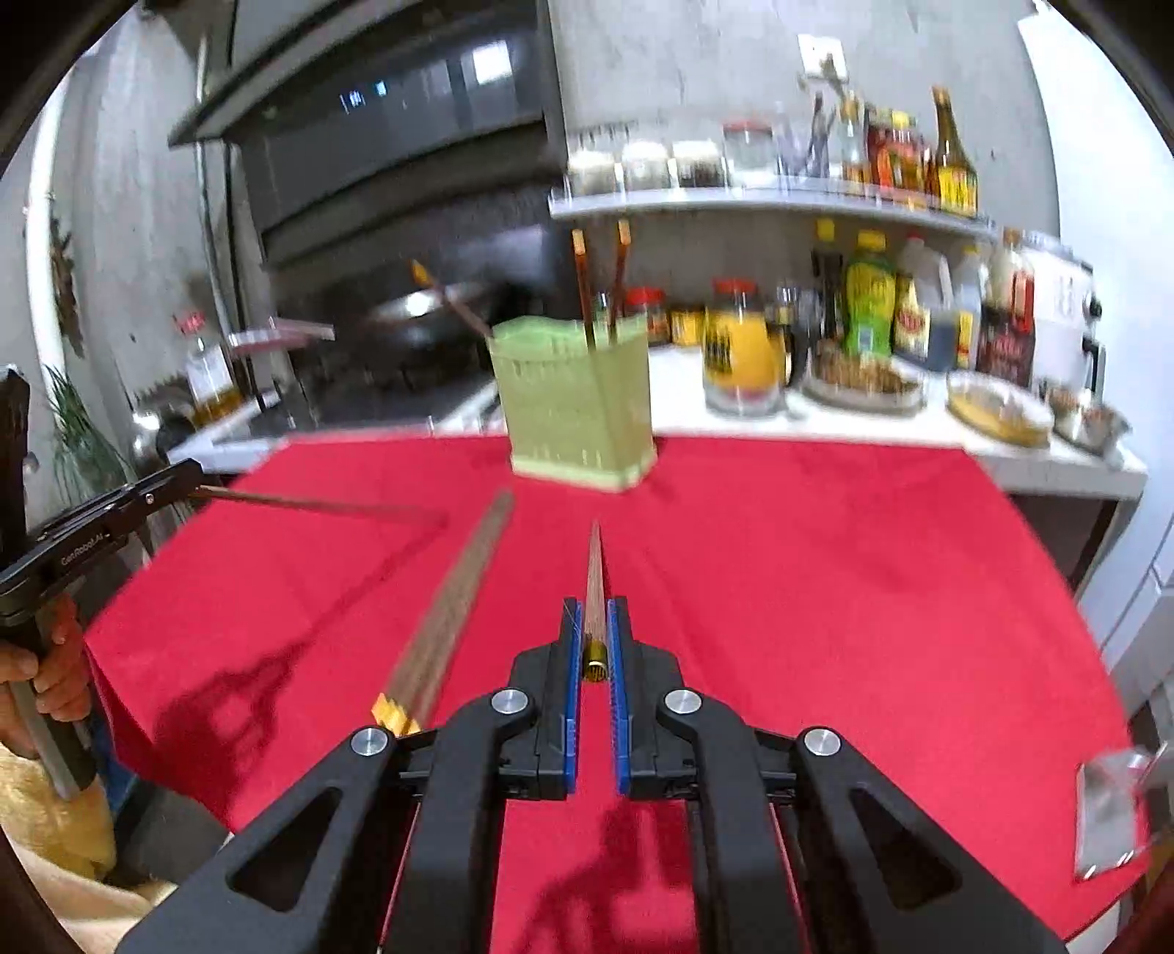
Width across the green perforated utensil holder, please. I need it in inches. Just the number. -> 5.5
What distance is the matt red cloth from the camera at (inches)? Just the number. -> 10.1
